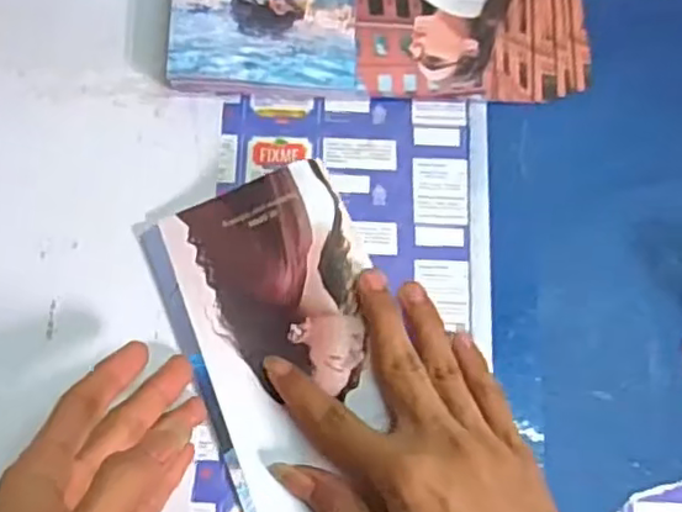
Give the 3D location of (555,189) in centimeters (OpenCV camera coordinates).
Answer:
(11.3, -3.5, 41.4)

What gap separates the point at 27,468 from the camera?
0.898ft

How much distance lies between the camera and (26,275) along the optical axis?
0.366 metres

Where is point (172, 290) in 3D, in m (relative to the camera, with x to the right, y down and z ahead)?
(-0.087, 0.018, 0.369)

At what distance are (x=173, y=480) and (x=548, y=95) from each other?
287mm

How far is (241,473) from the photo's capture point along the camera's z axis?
344 millimetres

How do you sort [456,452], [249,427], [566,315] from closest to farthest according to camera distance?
[456,452] → [249,427] → [566,315]

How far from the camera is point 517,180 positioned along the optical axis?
41.2cm

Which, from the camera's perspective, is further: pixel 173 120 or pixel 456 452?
pixel 173 120

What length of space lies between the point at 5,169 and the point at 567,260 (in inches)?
11.88

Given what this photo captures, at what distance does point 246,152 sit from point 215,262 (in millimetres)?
68

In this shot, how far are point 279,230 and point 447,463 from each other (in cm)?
13.8

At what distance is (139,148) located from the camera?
0.395m

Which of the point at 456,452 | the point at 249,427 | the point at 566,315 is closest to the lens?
the point at 456,452

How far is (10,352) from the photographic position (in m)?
0.353

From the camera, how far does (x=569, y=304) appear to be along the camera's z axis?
0.391 m

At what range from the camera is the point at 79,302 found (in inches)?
14.39

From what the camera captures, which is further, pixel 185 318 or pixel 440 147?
pixel 440 147

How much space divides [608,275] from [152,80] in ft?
0.873

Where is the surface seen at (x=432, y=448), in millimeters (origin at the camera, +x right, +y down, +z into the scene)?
(37, 82, 315)

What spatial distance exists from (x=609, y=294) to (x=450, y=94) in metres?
0.135

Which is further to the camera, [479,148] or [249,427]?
[479,148]

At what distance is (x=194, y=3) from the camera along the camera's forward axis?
0.402 metres
